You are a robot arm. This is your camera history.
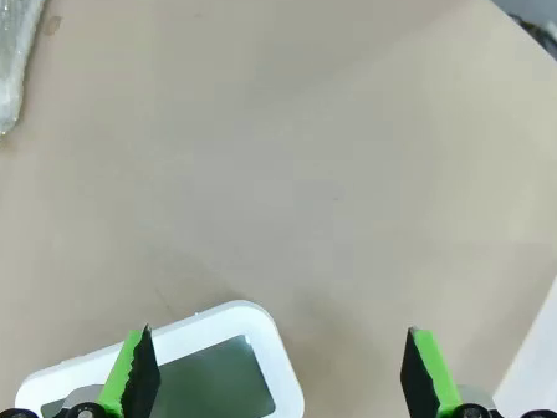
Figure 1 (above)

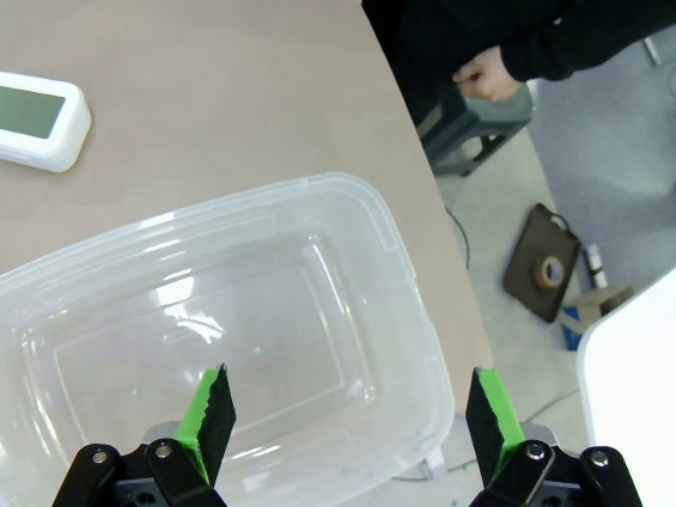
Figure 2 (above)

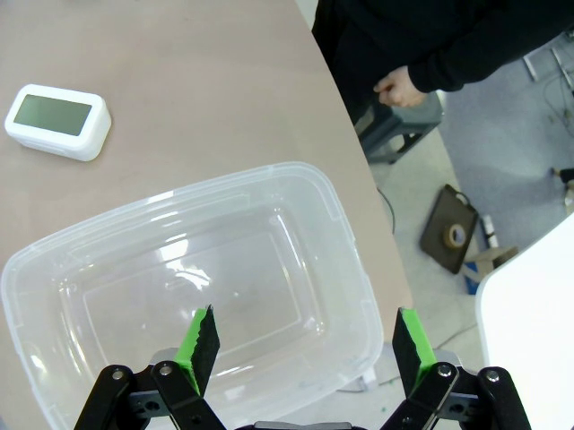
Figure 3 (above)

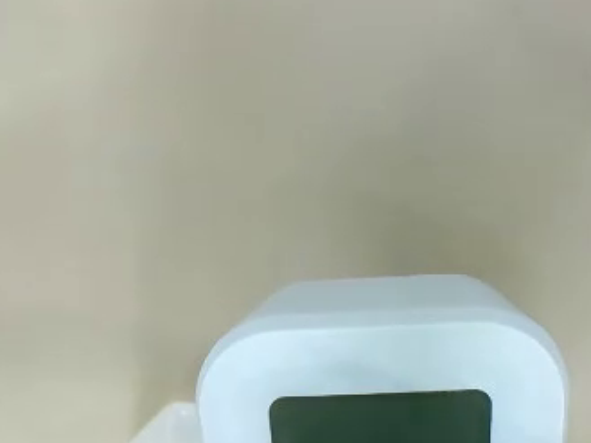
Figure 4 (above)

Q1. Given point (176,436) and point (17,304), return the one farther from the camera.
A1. point (17,304)

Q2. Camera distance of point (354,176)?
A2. 35.0 cm

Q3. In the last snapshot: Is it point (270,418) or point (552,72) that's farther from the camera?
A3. point (552,72)

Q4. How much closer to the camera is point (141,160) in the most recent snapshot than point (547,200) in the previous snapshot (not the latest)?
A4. 146.9 cm

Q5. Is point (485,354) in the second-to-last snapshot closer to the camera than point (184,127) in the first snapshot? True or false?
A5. false

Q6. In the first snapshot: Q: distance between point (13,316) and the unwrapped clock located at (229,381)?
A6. 13.4 cm

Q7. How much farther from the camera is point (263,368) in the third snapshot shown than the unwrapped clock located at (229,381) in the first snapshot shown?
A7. 14.8 cm

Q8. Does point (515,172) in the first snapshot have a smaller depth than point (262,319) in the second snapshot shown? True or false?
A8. true

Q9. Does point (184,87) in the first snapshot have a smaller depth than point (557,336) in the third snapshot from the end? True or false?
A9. true

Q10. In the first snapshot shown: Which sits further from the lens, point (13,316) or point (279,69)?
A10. point (279,69)

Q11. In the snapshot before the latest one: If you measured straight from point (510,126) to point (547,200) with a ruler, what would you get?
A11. 61.2 cm

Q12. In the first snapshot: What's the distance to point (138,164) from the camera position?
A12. 25.0 cm

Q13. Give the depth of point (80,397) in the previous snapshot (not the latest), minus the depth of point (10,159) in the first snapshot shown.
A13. 4.8 cm

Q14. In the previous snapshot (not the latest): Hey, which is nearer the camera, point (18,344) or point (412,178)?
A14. point (18,344)

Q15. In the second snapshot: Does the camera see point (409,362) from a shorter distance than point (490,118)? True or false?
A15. true

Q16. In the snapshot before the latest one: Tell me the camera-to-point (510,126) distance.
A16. 183.0 cm

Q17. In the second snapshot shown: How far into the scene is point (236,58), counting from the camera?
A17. 38.8 cm

